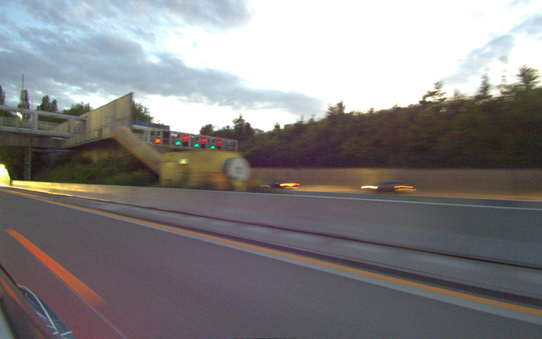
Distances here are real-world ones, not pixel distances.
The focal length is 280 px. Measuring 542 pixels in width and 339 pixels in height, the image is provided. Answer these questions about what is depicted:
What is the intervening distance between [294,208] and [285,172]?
36.9 metres

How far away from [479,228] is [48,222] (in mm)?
11137

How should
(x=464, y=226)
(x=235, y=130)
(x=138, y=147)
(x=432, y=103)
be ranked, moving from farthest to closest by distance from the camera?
(x=235, y=130), (x=432, y=103), (x=138, y=147), (x=464, y=226)

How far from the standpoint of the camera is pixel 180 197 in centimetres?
1029

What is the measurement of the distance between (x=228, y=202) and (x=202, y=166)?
1002cm

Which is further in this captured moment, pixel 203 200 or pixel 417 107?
pixel 417 107

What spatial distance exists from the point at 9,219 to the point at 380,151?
36976 millimetres

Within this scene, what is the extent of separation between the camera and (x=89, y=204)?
13822 mm

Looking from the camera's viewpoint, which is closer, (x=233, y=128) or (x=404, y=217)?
(x=404, y=217)

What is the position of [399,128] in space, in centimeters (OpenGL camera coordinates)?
(1977, 574, -4193)

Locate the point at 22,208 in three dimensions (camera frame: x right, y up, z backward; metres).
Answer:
(-11.14, -1.77, -12.86)

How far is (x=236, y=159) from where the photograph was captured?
58.5 feet

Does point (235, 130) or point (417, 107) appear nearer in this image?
point (417, 107)

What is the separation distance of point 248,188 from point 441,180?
23.0 metres

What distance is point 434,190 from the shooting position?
29.9 m

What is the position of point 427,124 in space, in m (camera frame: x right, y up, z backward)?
(19.81, 5.26, -34.72)

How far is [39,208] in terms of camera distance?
12.7 metres

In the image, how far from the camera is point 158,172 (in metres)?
22.7

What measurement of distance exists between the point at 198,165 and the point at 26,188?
21.8m

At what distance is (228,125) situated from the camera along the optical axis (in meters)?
66.9

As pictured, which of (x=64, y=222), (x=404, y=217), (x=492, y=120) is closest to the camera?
(x=404, y=217)

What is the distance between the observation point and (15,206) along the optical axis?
541 inches

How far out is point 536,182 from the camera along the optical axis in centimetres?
2460
